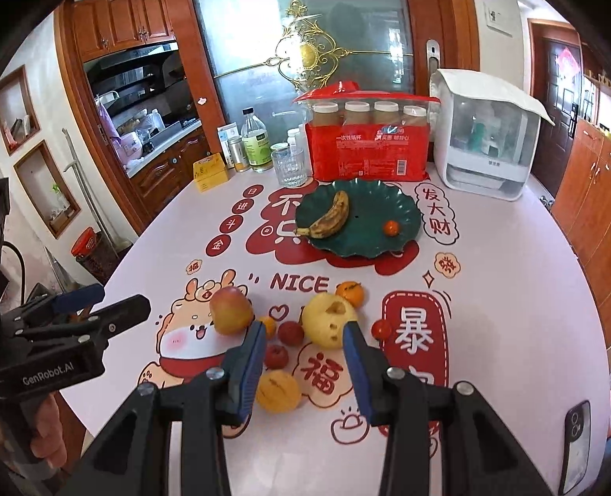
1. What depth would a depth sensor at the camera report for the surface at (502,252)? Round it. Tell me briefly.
Maybe 35 centimetres.
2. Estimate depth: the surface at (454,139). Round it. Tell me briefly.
42 centimetres or so.
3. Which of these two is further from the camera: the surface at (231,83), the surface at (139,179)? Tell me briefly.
The surface at (139,179).
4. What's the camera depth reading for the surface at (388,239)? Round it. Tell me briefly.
That's 40 centimetres.
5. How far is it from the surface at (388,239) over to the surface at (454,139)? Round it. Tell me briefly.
About 30 centimetres, straight-line.
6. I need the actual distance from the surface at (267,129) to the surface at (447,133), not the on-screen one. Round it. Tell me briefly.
Roughly 52 centimetres in a straight line.
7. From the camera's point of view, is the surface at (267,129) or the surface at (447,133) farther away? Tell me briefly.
The surface at (267,129) is further away.
